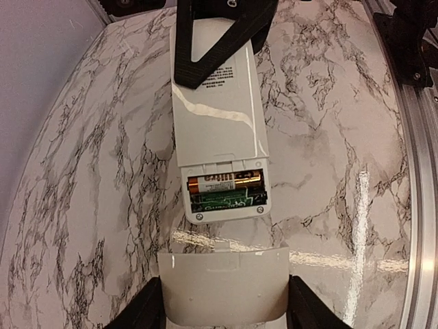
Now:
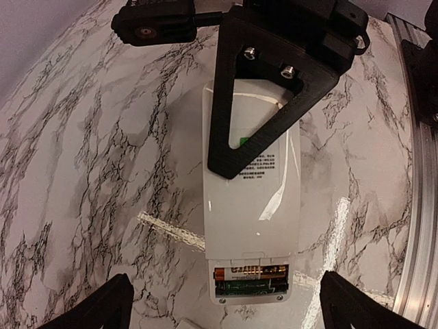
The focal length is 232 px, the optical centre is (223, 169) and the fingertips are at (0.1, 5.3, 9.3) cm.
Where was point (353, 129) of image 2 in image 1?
[342, 106]
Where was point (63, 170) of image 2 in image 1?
[106, 193]
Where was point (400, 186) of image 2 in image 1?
[393, 144]
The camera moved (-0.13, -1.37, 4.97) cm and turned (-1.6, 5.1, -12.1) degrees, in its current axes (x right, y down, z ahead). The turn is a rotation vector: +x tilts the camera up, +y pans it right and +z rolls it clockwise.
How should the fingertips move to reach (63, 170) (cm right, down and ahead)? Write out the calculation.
Match in image 1: (106, 193)
Lens distortion: too large to triangulate
Depth ≈ 24.3 cm
Right of the camera ≈ -20.0 cm
Down from the camera ≈ 0.1 cm
Offset = (right, down, depth) - fingertips = (-20.0, 0.1, 24.3) - (0.1, 5.3, 9.3) = (-20.1, -5.2, 15.0) cm
If I closed now, would that point be between the fingertips? no
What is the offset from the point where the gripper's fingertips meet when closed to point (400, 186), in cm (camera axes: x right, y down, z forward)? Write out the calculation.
Match in image 1: (393, 144)
Lens distortion: large, but it mostly cancels out here
Corrected for the turn = (393, 144) rotated by (1.6, -5.1, 12.1) degrees = (365, 171)
Parallax in x = 365 - 400 = -35 px
Pixels from centre = 365 - 223 = 142 px
Depth = (focal length · move right - pixels from centre · move ahead) / parallax = (232 · (-0.13) - 142 · 4.97) / (-35) = (-30.16 - 705.74) / (-35) = -735.9 / (-35) = 21.0 cm
Right of the camera ≈ 20.1 cm
Down from the camera ≈ 1.9 cm
Offset = (right, down, depth) - fingertips = (20.1, 1.9, 21.0) - (0.1, 5.3, 9.3) = (20.0, -3.4, 11.7) cm
If I closed now, would that point be between the fingertips? no
